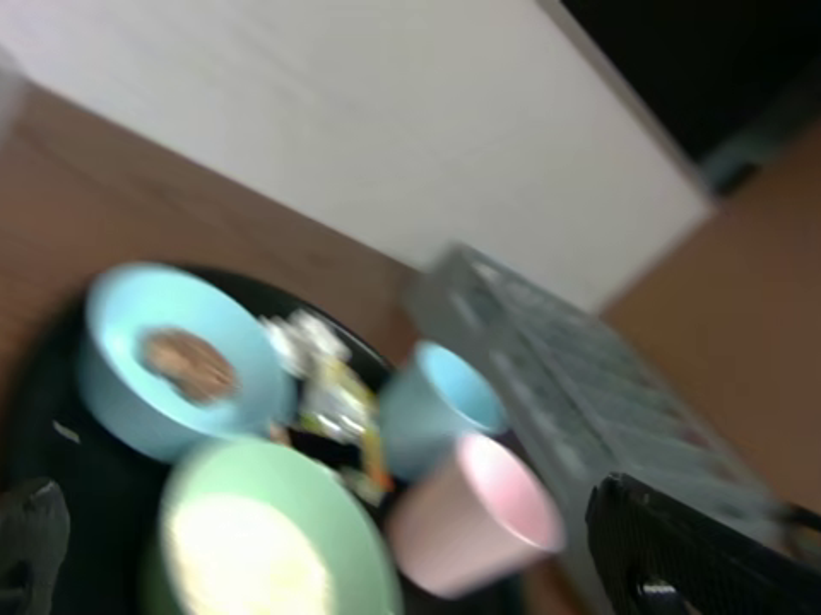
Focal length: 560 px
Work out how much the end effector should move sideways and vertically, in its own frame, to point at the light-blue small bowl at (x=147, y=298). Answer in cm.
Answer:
left 11.2 centimeters / down 7.4 centimeters
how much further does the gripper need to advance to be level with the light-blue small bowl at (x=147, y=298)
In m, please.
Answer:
roughly 0.241 meters
